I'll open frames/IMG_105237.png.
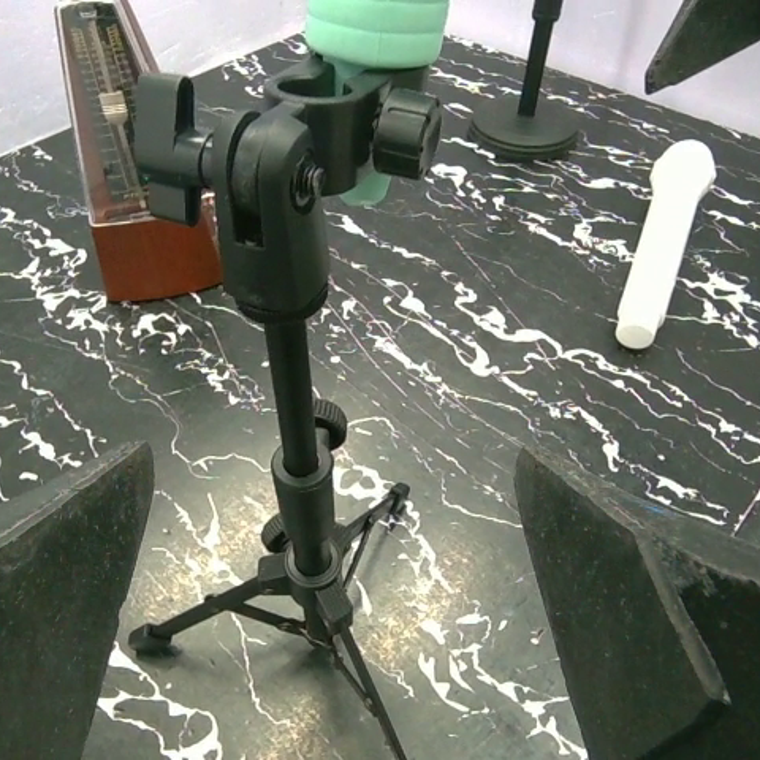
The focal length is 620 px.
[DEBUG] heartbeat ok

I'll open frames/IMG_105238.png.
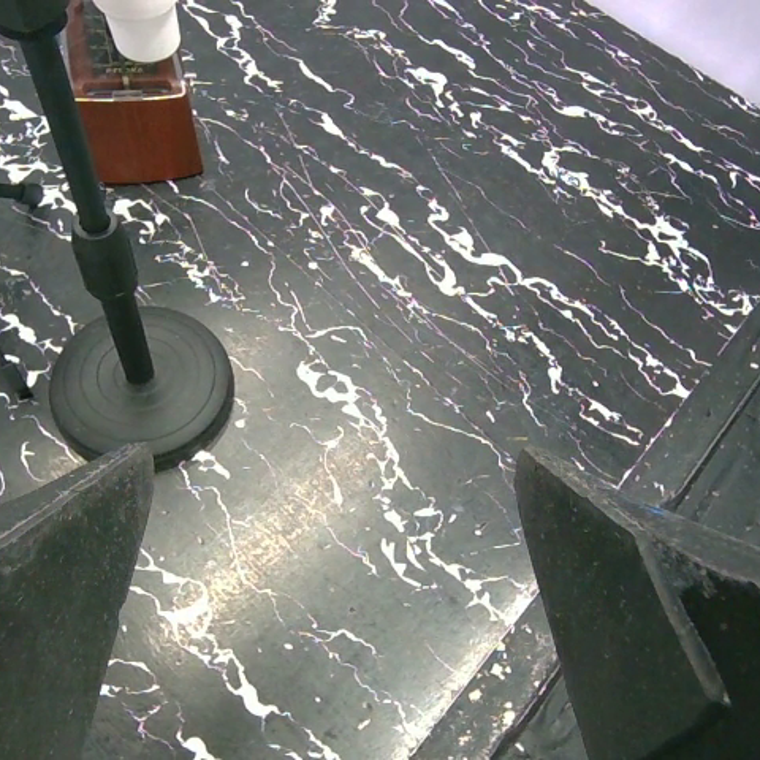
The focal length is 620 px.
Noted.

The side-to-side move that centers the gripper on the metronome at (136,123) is 14 cm to the left.
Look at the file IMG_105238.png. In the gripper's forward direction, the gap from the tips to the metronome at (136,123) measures 34 cm.
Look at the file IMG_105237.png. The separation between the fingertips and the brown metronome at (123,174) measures 35 cm.
